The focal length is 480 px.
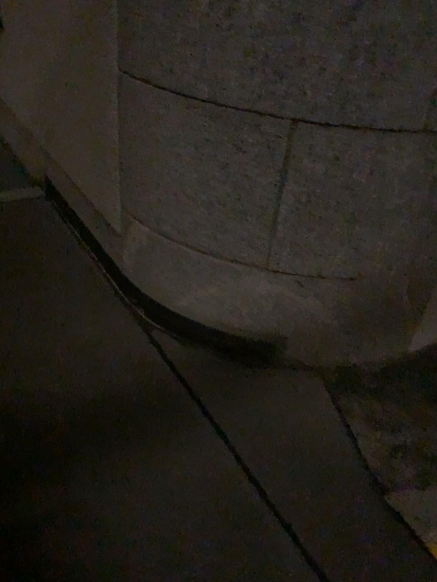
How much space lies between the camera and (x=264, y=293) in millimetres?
1729

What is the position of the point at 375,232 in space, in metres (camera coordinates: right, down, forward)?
(0.51, -0.17, 1.57)

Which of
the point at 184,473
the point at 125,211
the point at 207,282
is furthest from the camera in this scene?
the point at 125,211

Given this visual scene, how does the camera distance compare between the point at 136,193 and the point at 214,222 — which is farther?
the point at 136,193

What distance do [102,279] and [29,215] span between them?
2.36 ft

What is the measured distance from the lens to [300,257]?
1616 mm

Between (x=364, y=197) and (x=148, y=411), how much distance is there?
101cm

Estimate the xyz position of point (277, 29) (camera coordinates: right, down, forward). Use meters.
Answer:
(0.16, -0.66, 1.25)

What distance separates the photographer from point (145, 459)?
4.99ft

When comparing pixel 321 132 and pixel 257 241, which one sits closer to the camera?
pixel 321 132

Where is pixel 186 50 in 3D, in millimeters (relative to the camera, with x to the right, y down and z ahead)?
(-89, -674, 1383)

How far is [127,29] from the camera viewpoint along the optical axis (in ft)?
5.02

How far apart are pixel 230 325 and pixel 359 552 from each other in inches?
33.6

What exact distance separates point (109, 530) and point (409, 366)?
132 cm

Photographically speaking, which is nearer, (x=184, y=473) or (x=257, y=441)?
(x=184, y=473)

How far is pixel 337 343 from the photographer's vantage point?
6.08 ft

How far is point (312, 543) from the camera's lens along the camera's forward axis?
1.35 meters

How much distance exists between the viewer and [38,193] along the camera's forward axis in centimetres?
287

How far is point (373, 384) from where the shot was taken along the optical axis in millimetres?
1883

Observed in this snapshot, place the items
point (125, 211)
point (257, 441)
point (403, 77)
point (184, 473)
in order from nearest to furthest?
point (403, 77) → point (184, 473) → point (257, 441) → point (125, 211)

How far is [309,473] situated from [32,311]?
4.21ft

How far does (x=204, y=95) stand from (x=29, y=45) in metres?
1.56

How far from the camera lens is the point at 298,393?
1.80 metres
